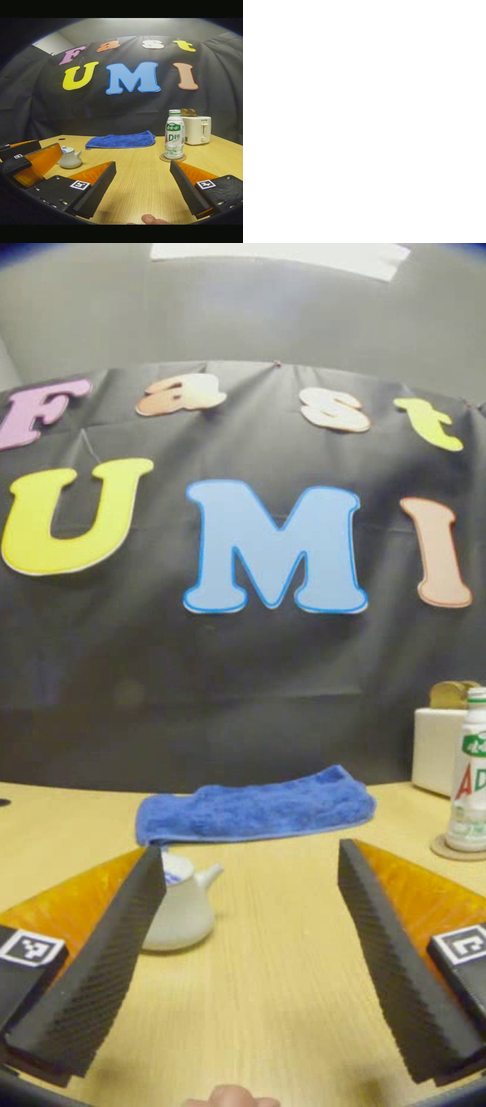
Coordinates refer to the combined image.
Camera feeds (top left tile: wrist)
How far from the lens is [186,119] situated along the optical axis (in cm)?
40.9

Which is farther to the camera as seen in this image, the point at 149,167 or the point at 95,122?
the point at 95,122

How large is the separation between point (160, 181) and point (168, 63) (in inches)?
31.42

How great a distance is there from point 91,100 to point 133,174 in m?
0.63

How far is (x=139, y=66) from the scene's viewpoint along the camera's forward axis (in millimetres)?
607

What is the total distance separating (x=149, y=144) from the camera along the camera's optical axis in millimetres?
466

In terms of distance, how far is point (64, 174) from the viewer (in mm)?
226

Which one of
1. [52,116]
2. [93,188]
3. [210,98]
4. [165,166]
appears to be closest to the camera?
[93,188]

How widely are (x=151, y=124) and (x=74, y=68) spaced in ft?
2.80

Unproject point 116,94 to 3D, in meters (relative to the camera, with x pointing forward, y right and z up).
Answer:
(0.664, -0.039, 0.204)

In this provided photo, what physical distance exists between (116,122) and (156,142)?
30.7 centimetres

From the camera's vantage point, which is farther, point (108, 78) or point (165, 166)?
point (108, 78)

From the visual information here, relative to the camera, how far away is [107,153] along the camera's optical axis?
0.40m

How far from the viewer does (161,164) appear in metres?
0.28

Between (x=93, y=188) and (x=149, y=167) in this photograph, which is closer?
(x=93, y=188)

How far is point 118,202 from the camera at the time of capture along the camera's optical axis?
5.12 inches

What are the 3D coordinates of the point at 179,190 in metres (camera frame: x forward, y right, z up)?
(0.137, 0.116, -0.164)

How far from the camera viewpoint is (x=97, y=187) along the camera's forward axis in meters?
0.08

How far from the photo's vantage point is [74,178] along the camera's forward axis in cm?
8.7

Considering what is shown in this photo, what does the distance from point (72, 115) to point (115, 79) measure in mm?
451

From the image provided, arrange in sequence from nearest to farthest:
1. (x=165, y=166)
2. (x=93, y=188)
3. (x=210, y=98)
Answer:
(x=93, y=188), (x=165, y=166), (x=210, y=98)

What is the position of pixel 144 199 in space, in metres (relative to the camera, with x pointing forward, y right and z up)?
(0.133, 0.037, -0.170)

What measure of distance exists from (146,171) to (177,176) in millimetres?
168
